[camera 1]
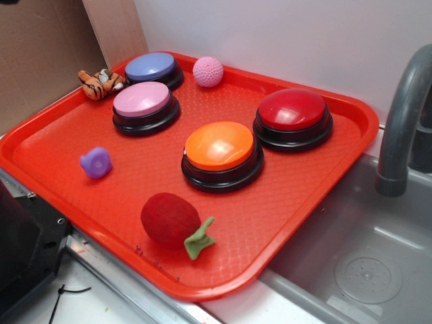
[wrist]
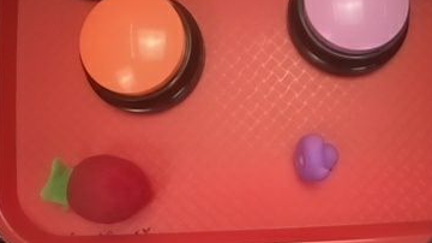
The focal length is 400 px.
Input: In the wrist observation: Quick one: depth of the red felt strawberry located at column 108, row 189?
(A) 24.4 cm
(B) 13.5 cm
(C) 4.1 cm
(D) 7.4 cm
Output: A
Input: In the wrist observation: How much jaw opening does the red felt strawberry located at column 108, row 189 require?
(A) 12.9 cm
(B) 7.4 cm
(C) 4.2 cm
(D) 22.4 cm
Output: C
